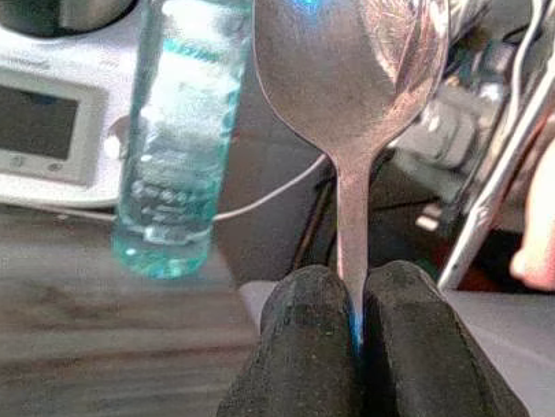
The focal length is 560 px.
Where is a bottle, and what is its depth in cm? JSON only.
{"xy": [195, 39], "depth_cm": 31.1}
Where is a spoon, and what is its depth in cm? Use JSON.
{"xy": [351, 0], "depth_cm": 11.2}
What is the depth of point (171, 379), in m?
0.288
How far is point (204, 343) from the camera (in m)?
0.325
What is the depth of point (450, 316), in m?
0.076
